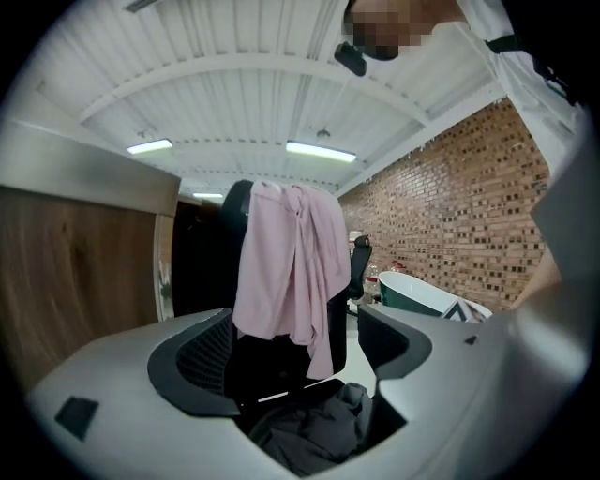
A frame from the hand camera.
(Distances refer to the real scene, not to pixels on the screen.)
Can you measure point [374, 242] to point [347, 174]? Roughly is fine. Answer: 212 cm
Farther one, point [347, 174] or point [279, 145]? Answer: point [347, 174]
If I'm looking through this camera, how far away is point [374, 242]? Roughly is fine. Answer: 244 cm
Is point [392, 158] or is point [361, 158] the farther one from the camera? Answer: point [361, 158]
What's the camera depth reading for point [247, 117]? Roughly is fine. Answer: 182 cm
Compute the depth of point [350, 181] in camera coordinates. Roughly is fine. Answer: 355 cm
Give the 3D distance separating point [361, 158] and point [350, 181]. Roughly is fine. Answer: 83 cm
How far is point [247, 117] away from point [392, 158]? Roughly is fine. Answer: 254 cm
